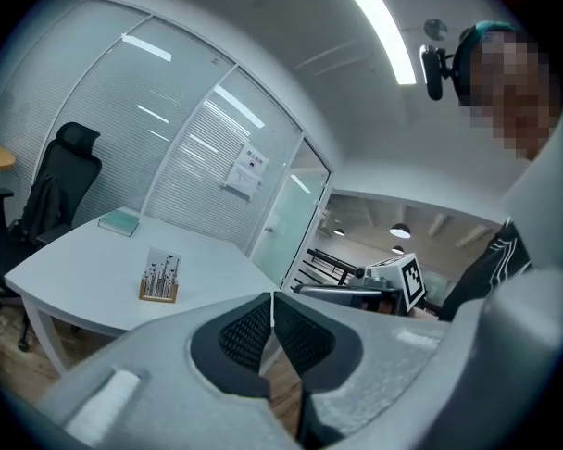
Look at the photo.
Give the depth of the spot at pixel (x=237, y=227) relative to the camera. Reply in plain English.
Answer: 1.42 metres or so.
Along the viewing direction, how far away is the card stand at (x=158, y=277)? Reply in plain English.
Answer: 0.29 metres, roughly.
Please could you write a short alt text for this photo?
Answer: Gripper's fisheye view of an office with glass partitions
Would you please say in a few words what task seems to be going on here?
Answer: Possibly moving a gripper towards items on a table
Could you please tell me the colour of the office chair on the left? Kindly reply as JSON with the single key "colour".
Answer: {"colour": "black"}
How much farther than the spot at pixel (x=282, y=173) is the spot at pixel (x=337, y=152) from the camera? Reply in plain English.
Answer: 0.70 metres, approximately.
